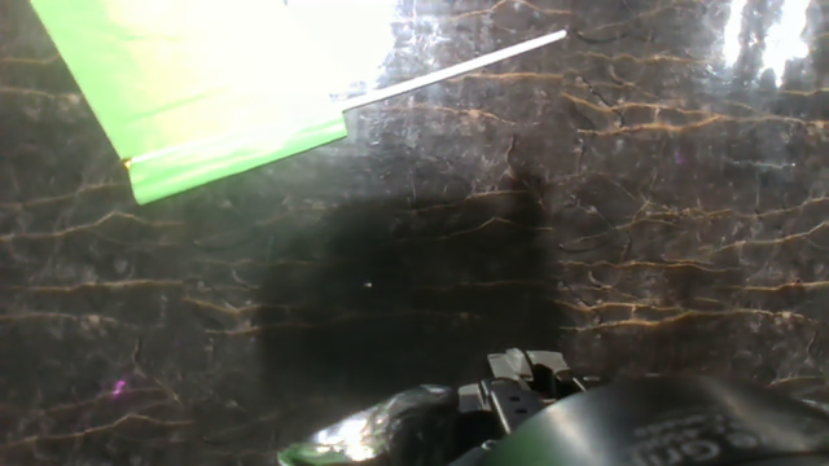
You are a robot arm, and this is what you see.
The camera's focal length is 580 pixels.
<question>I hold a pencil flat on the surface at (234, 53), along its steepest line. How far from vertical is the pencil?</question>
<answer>90°.</answer>
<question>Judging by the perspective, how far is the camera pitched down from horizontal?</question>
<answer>77°.</answer>
